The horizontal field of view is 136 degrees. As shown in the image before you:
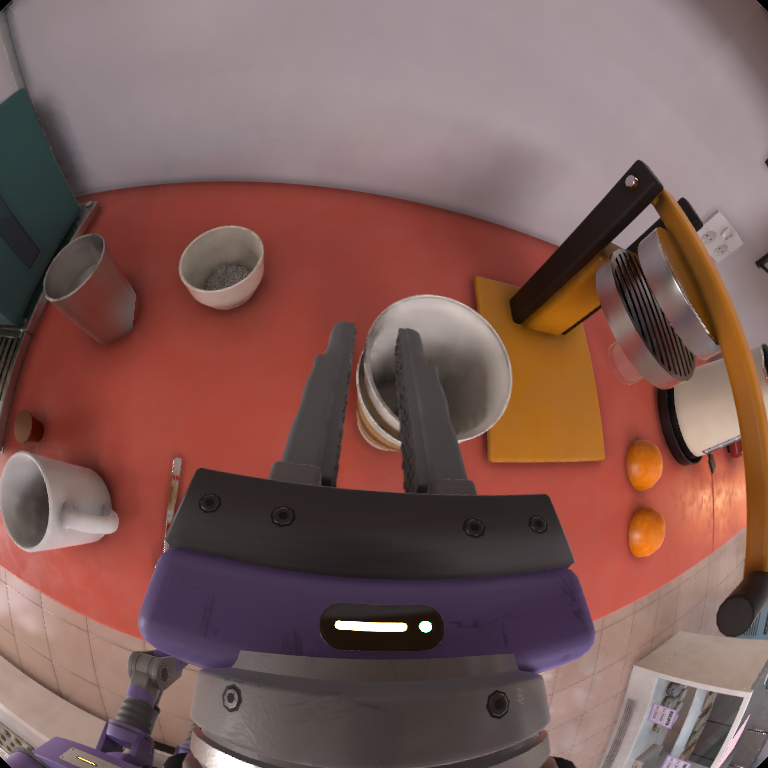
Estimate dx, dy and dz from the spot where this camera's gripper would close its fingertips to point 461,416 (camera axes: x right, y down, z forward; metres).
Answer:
(0.059, 0.046, 0.054)

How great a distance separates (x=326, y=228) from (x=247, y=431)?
10.44 inches

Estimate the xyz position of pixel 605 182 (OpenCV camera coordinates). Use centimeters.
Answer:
(32.7, -29.7, 33.1)

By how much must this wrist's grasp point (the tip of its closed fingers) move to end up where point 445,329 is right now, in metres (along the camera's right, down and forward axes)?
(0.046, -0.014, 0.049)

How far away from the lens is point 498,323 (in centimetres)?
36.2

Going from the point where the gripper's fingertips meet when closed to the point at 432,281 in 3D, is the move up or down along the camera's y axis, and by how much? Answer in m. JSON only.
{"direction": "up", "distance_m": 0.102}

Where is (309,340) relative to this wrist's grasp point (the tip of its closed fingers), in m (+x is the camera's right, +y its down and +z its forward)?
(-0.071, -0.021, 0.152)

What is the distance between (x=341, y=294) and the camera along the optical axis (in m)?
0.344

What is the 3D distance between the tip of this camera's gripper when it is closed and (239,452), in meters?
0.183

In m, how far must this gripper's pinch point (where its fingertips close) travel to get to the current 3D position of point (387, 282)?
0.217

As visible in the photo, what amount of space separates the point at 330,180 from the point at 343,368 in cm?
40.0

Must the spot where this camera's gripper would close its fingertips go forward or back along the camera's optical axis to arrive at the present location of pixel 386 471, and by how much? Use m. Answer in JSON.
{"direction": "forward", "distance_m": 0.124}

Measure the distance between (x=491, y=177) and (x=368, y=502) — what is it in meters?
0.468

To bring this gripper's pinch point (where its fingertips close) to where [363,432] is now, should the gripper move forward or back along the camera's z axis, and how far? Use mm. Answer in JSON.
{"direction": "forward", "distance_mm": 102}

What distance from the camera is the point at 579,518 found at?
1.032 feet

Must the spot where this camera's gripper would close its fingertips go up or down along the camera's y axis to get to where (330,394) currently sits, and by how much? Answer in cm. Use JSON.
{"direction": "down", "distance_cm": 2.7}

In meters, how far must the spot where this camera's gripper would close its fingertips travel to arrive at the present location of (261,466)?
0.176

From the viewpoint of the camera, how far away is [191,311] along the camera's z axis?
30.1 centimetres

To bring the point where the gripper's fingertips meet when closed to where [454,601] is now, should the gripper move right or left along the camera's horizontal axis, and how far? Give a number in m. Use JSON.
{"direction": "right", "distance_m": 0.016}

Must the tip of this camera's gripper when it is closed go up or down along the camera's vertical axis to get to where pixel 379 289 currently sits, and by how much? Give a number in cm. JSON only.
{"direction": "up", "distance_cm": 8.4}
